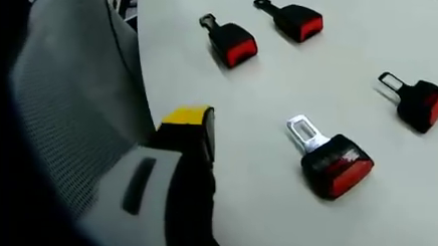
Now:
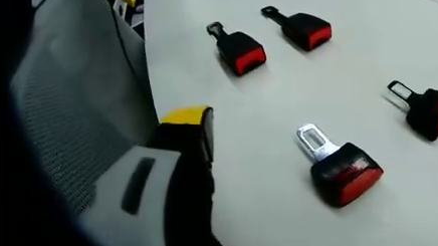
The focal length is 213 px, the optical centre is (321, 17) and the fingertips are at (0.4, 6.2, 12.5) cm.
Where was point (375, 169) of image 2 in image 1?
[365, 161]
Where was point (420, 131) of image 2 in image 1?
[411, 123]
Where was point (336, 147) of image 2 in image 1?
[326, 138]
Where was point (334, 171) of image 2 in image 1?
[324, 162]
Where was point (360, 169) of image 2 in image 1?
[350, 161]
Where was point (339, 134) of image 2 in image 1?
[328, 125]
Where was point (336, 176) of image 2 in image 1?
[327, 168]
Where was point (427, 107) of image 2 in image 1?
[418, 100]
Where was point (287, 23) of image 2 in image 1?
[280, 14]
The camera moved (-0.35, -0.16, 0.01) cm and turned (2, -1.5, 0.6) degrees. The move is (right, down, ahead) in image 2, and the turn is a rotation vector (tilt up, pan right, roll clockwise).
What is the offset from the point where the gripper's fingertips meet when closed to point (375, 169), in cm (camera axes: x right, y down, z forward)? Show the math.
Same point in image 1: (365, 161)
Lens distortion: too large to triangulate
Depth by eye ≈ 13.6 cm
Right of the camera ≈ 4.4 cm
Down from the camera ≈ 12.3 cm
From the fingertips = (right, down, depth) - fingertips = (4.4, 12.3, 13.6) - (0.4, 6.2, 12.5) = (4.0, 6.1, 1.1) cm
Between the fingers? no
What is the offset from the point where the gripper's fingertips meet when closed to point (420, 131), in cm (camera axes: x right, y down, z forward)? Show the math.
Same point in image 1: (411, 123)
Lens distortion: too large to triangulate
Depth by eye ≈ 18.1 cm
Right of the camera ≈ 10.3 cm
Down from the camera ≈ 11.9 cm
From the fingertips = (right, down, depth) - fingertips = (10.3, 11.9, 18.1) - (0.4, 6.2, 12.5) = (9.9, 5.7, 5.6) cm
Between the fingers? no
